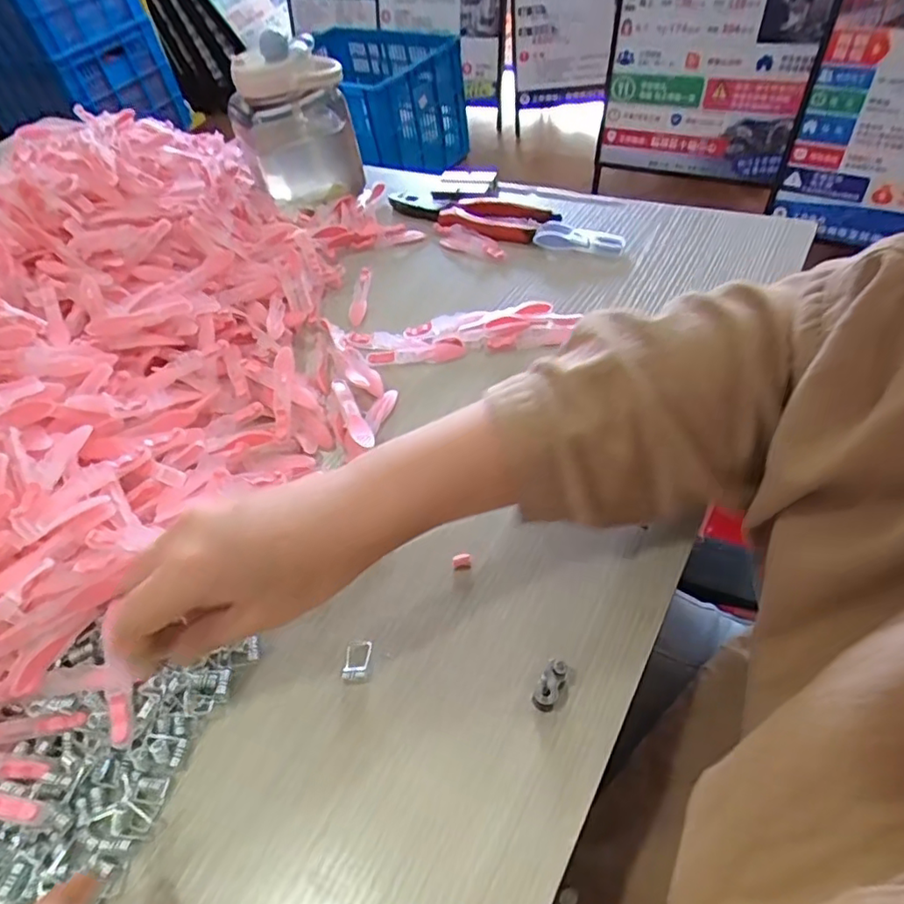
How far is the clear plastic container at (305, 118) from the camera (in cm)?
64.5
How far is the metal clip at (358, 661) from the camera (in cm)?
32.3
